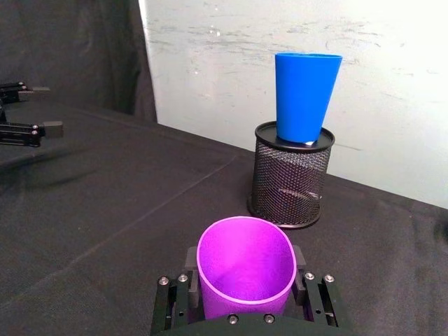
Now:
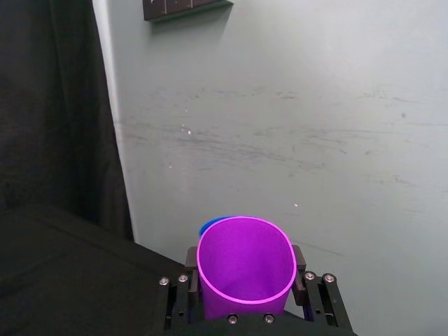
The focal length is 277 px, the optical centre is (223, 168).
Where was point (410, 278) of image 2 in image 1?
[422, 166]
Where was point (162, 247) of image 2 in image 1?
hidden
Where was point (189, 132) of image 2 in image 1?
[218, 34]
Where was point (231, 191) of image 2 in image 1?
[258, 94]
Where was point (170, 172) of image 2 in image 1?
[196, 78]
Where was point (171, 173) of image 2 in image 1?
[197, 79]
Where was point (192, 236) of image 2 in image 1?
hidden
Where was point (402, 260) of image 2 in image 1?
[418, 150]
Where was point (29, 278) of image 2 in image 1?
[88, 146]
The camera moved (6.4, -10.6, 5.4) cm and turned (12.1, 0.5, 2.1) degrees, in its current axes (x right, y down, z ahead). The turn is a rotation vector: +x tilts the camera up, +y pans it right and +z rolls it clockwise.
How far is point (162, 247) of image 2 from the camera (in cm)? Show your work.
Match in image 1: hidden, so can't triangulate
Depth by eye ≈ 98.6 cm
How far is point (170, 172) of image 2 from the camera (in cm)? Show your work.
Match in image 1: (196, 78)
Lens distortion: small
Corrected for the turn = (196, 78) rotated by (-12.1, -0.5, -2.1) degrees = (193, 140)
Parallax in y = 140 - 172 = -32 px
Pixels from centre = 140 - 168 = -28 px
Depth = (focal length · move down - pixels from centre · move ahead) / parallax = (277 · (-10.6) - (-28) · 5.4) / (-32) = (-2936.2 - (-151.2)) / (-32) = -2785 / (-32) = 87.0 cm
